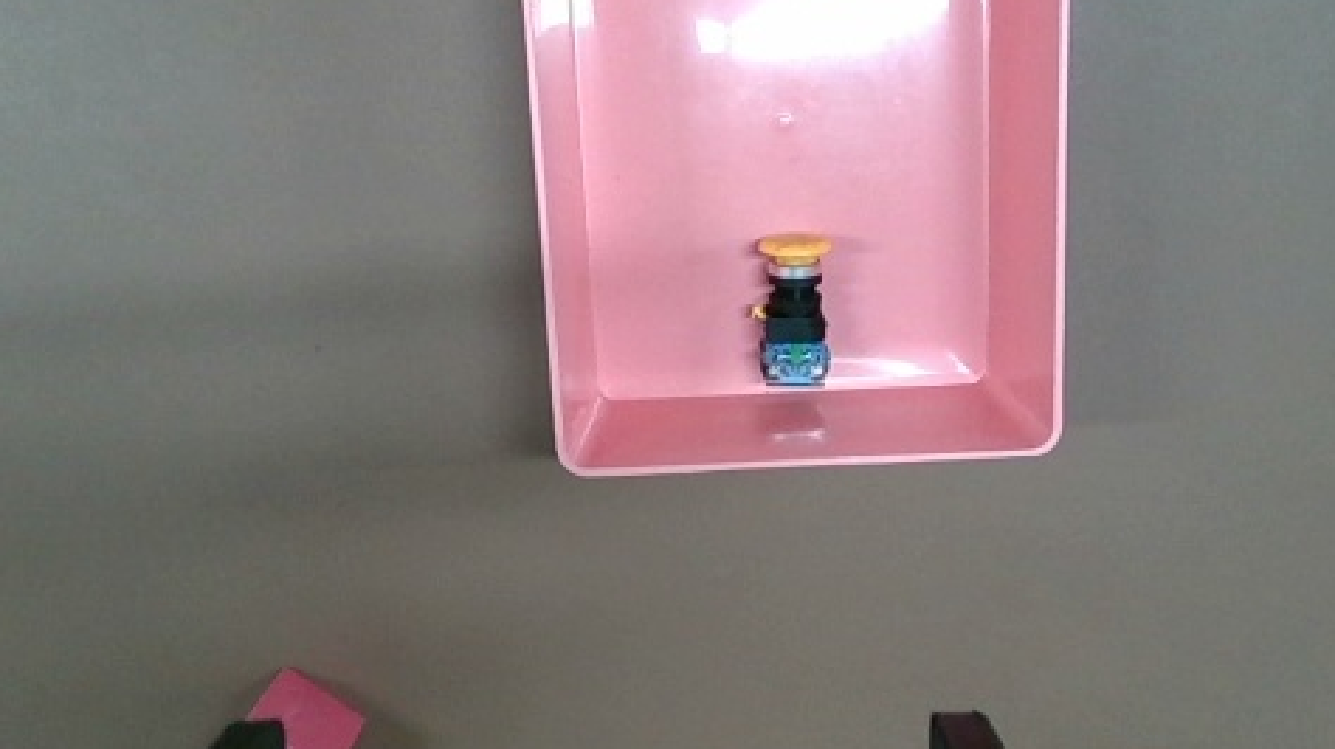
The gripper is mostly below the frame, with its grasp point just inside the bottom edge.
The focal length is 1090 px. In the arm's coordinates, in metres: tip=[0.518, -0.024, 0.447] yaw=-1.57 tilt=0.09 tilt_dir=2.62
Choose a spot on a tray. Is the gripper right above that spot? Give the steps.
Tray: pixel (544, 105)
Where the gripper would land: (691, 282)
Error right in the image ≈ -0.066 m
Error up in the image ≈ 0.097 m
Image right, in the arm's axes = (cos(yaw), sin(yaw)) = (cos(-1.57), sin(-1.57)) = (0.001, -1.000)
Image up, in the arm's axes = (-sin(yaw), cos(yaw)) = (1.000, 0.001)
Move = error right * image right + error up * image up = -0.066 * (0.001, -1.000) + 0.097 * (1.000, 0.001) = (0.097, 0.066) m
New position = tip + move = (0.518, -0.024) + (0.097, 0.066) = (0.615, 0.042) m
Distance to move = sqrt(0.097^2 + 0.066^2) = 0.117 m
Lined up (within 0.02 m)? 0.117 >= 0.02, so no
